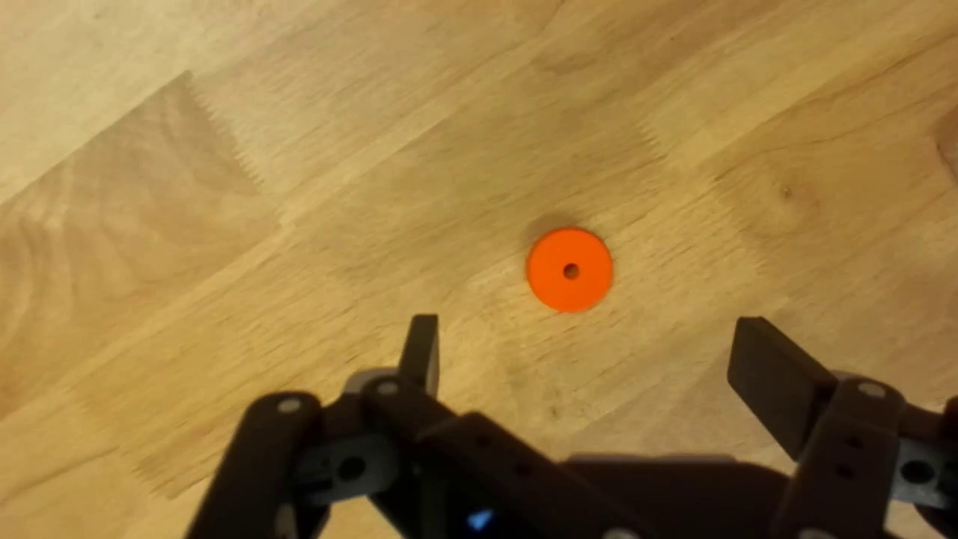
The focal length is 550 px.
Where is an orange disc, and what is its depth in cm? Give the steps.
Position in the image: (570, 259)
Edges: (526, 269), (611, 269)
Size in the image = 611 - 526 = 85 px
True size ≈ 3.7 cm
Depth = focal length × true size / size in the image = 550 × 3.7 / 85 = 23.9 cm
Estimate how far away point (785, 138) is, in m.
0.238
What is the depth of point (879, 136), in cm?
23.8
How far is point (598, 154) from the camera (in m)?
0.240
